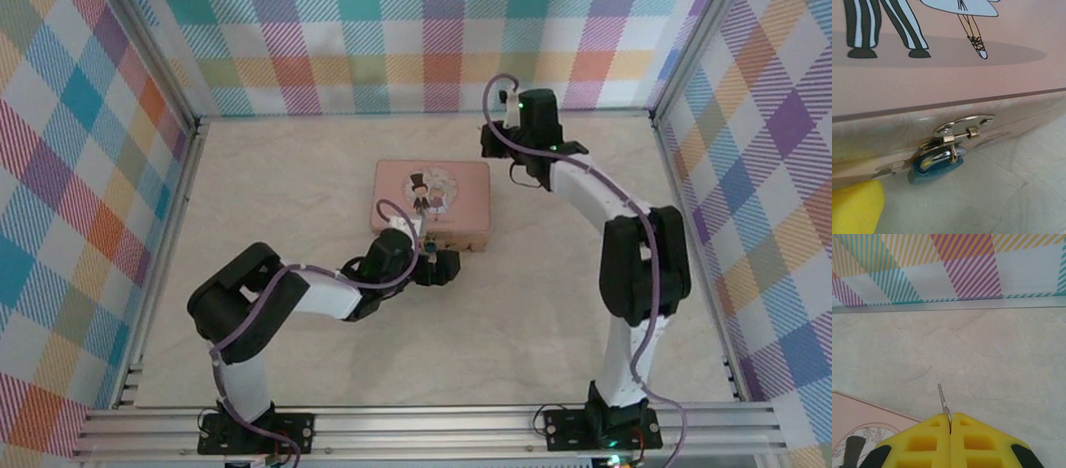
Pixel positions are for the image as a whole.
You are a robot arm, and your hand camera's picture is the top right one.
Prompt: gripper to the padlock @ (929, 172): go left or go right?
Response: Left

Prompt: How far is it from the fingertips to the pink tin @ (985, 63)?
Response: 2.4 in

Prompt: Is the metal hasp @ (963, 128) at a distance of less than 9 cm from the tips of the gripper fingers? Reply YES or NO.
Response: YES

